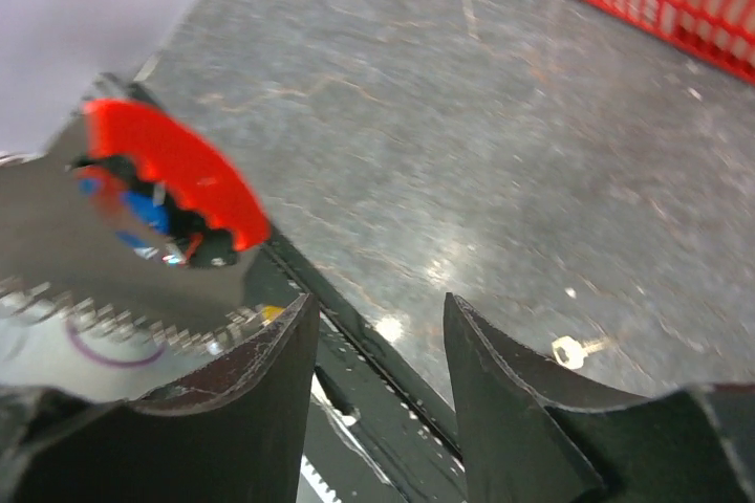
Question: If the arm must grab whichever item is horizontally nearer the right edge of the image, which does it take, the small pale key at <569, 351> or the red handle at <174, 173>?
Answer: the small pale key

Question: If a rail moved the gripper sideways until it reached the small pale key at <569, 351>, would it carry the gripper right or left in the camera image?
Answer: right

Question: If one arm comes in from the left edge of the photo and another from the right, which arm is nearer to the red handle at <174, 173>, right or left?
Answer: left

